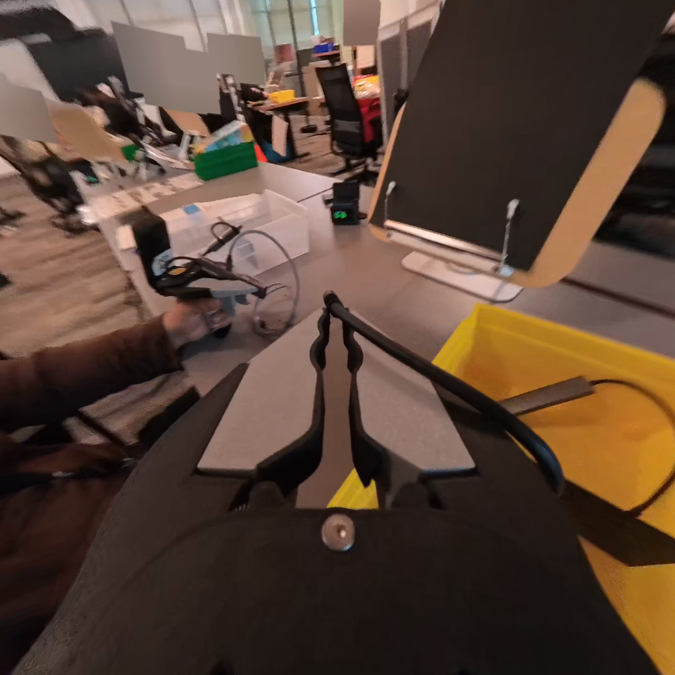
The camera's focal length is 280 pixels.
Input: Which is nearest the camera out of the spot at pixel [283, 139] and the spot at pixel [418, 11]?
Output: spot at pixel [418, 11]
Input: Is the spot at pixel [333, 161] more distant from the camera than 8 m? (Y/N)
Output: N.
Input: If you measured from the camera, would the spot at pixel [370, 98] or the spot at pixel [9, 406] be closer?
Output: spot at pixel [9, 406]
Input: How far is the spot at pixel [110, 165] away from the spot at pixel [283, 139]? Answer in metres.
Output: 3.19
